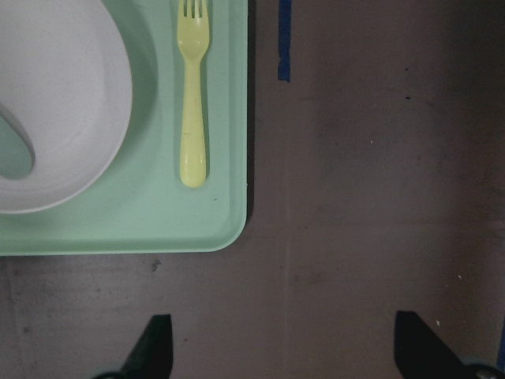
need to line up on the fork, how much each way Answer: Left: 6.2cm and up: 16.7cm.
what's the in-plane offset to the pale green rectangular tray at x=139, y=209 from the tool tip's line Answer: Left: 11.5cm and up: 2.4cm.
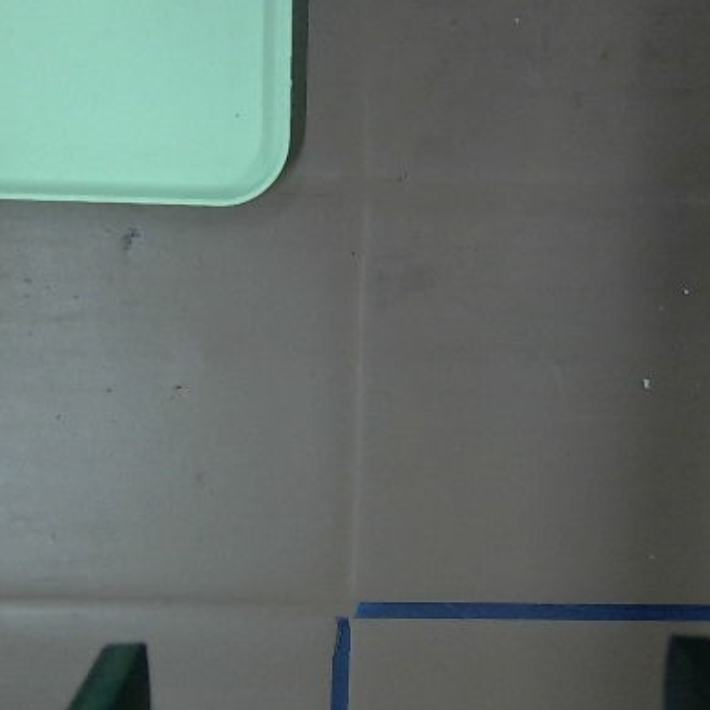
need to line up on the pale green rectangular tray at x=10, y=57, how much each way Answer: Left: 17.6cm and up: 17.7cm.
